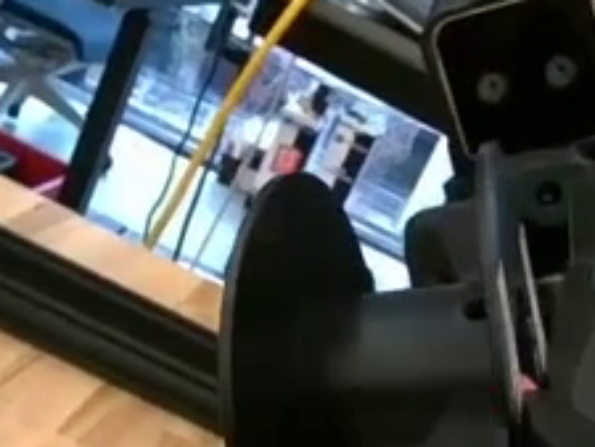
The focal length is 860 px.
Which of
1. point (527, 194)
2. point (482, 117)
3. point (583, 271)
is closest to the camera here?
point (583, 271)

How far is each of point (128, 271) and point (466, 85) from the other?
1.397ft

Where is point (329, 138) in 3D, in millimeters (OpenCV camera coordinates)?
(123, -299, 3108)

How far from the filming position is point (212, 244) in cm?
277.6

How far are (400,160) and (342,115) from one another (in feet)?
0.923

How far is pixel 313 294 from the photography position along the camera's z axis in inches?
5.70

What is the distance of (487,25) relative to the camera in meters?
0.221

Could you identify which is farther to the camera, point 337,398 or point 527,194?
point 527,194

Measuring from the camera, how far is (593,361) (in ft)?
0.487

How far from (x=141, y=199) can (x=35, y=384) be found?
236.6cm

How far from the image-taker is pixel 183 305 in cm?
60.7

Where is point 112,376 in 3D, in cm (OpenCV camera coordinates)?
(-10.2, 8.6, 49.1)

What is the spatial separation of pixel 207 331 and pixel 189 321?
0.014 meters

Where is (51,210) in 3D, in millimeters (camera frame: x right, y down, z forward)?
(-176, -8, 656)

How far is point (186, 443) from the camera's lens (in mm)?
471

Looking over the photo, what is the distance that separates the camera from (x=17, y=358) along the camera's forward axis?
18.87 inches

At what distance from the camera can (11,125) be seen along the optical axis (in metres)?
2.732

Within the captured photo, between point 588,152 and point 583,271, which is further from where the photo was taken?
point 588,152

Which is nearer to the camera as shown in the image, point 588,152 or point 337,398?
point 337,398

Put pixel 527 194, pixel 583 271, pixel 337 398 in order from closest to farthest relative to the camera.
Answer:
pixel 337 398 < pixel 583 271 < pixel 527 194

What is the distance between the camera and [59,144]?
2.699 m

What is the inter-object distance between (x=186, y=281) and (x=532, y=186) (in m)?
0.457

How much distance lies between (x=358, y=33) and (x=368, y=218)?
2.434 metres
